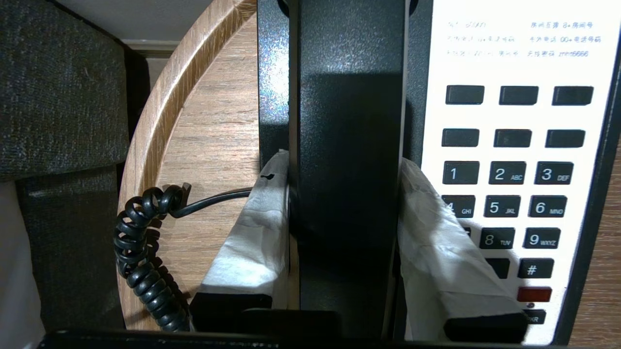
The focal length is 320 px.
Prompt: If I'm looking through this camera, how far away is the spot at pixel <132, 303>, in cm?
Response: approximately 17.8 centimetres

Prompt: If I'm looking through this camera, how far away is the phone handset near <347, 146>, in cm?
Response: approximately 11.3 centimetres

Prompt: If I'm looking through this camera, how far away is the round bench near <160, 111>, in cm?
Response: approximately 17.2 centimetres

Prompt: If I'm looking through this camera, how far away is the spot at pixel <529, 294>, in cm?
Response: approximately 14.9 centimetres

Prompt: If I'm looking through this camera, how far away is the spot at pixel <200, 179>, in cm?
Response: approximately 17.6 centimetres

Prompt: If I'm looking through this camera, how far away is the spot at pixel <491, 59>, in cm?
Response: approximately 12.5 centimetres

